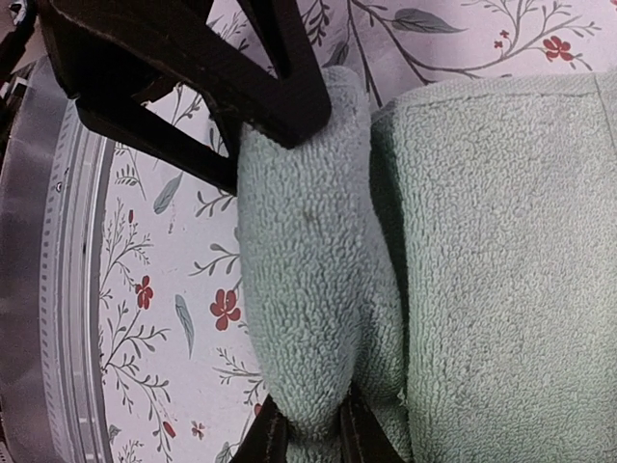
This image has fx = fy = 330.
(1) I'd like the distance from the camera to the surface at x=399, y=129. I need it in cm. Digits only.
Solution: 9.1
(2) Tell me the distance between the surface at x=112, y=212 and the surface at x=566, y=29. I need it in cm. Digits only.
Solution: 26.9
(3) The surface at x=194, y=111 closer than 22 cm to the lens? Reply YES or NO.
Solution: YES
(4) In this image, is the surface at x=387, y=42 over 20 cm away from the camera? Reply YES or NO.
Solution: NO
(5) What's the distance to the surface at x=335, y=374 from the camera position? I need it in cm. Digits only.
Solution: 7.1
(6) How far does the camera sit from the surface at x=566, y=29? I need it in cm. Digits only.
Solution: 8.6
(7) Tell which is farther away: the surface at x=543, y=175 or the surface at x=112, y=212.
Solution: surface at x=112, y=212
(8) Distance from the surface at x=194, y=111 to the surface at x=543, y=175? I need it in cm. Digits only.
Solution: 16.8
